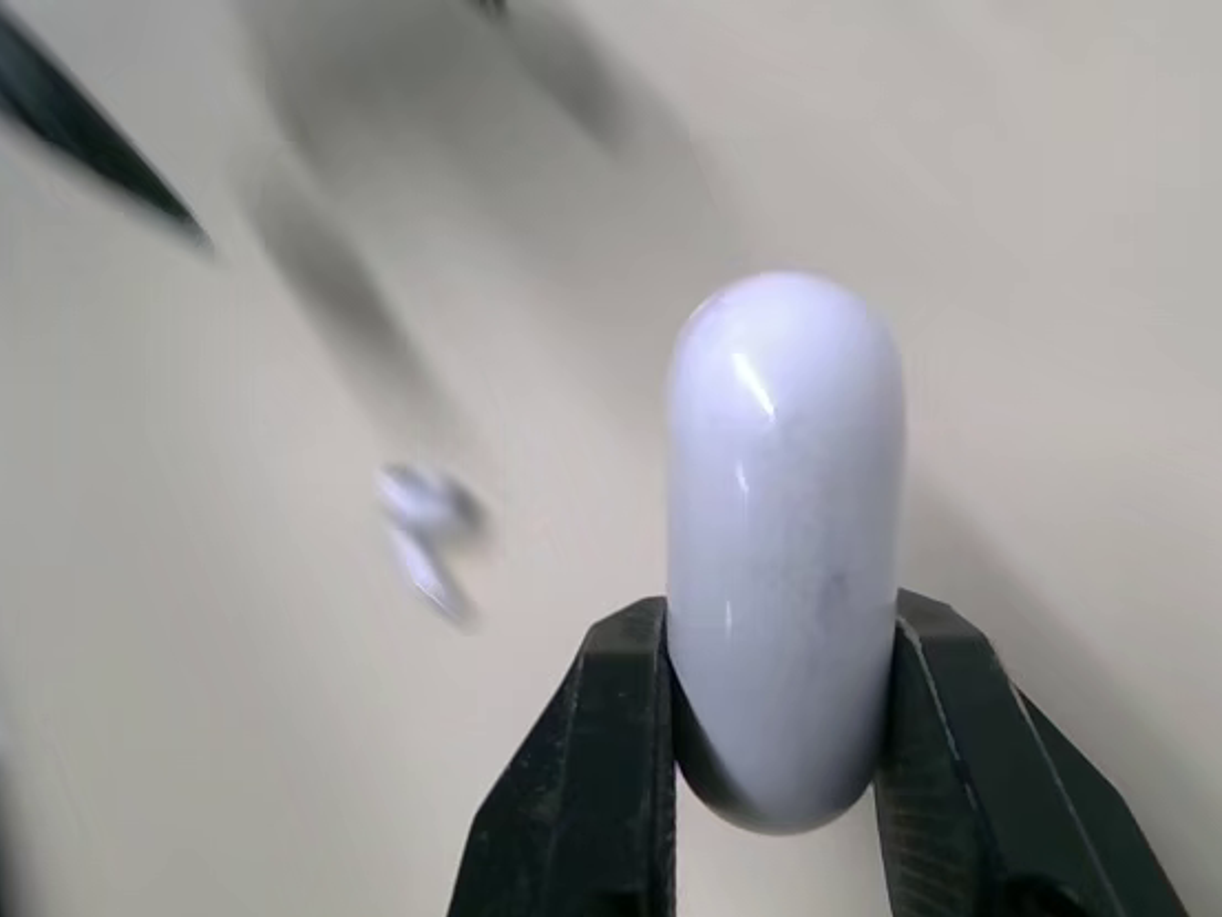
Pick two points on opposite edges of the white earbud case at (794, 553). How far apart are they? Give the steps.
True size ≈ 2.0 cm
Edge pixels: (668, 552), (896, 554)
Size in the image = √((896 − 668)² + (554 − 552)²) = 228 px
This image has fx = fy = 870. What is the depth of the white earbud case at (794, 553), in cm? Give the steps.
Depth = focal length × true size ÷ size in the image = 870 × 2.0 ÷ 228 = 7.6 cm
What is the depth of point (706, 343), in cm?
7.5
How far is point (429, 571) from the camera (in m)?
0.185
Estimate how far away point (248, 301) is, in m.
0.220
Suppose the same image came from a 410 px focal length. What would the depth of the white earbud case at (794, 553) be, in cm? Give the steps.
Depth = focal length × true size ÷ size in the image = 410 × 2.0 ÷ 228 = 3.6 cm
